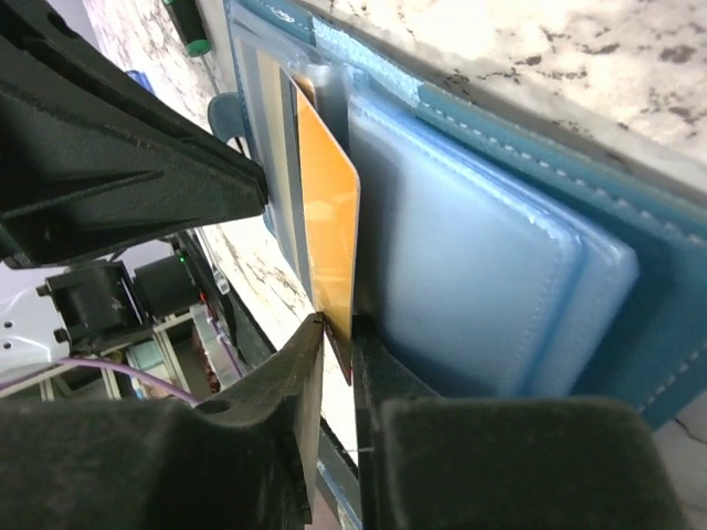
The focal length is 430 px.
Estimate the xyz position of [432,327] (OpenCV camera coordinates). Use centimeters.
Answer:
(1.8, 1.4, 10.1)

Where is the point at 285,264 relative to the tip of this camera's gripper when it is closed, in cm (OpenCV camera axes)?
(-3.0, -2.1, 6.6)

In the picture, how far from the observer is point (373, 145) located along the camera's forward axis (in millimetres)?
92

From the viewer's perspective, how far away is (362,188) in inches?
4.07

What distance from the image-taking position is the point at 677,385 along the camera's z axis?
6.1cm

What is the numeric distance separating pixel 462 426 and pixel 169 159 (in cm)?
13.7

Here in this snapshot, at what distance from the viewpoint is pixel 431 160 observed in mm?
80

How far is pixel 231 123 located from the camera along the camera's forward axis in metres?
0.163

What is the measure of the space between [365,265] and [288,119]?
0.044 metres

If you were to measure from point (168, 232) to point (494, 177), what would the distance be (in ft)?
0.421

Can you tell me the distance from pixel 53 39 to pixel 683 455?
0.613 feet

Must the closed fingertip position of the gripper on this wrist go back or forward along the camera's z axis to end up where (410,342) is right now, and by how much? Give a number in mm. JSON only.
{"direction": "back", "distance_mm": 35}

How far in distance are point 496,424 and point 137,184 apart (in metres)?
0.147

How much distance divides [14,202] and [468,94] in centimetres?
14.1

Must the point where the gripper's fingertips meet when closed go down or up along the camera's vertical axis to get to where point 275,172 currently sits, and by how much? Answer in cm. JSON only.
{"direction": "up", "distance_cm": 5.2}

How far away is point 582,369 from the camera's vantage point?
0.231ft

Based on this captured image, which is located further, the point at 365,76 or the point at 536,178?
the point at 365,76

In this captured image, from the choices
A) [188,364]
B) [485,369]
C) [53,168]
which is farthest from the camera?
[188,364]

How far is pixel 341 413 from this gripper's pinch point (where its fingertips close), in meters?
0.105

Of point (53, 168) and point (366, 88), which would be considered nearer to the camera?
point (366, 88)

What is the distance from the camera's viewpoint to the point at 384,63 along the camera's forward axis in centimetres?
8.7

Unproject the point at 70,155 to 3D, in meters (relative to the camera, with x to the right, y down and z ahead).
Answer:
(-0.090, -0.036, 0.135)

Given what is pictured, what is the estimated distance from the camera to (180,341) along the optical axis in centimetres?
264.4

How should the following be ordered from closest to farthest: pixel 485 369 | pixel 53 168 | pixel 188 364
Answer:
1. pixel 485 369
2. pixel 53 168
3. pixel 188 364

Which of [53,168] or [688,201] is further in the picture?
[53,168]

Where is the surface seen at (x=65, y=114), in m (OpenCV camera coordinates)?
(-0.084, -0.044, 0.123)

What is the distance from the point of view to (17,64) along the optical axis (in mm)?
116
